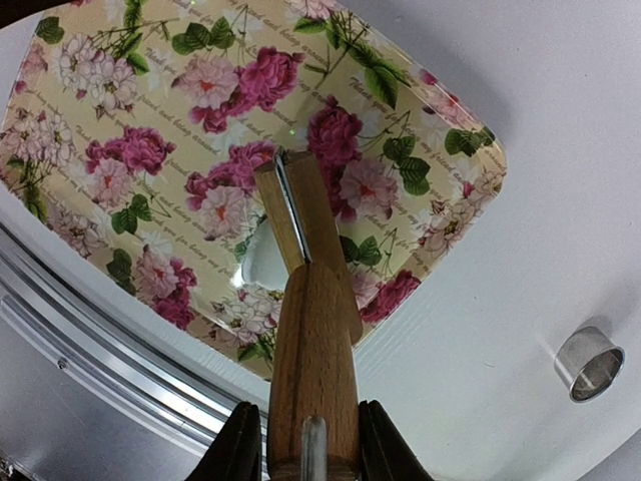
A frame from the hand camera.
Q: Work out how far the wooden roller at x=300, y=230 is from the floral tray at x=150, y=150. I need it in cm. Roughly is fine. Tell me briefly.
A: Just about 11 cm.
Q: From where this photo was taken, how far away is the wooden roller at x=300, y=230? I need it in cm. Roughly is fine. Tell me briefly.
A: About 15 cm from the camera.
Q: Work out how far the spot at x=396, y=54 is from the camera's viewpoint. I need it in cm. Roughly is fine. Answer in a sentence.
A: It's roughly 16 cm from the lens.
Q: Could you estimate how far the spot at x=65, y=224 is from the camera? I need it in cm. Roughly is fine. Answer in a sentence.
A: The depth is 20 cm.
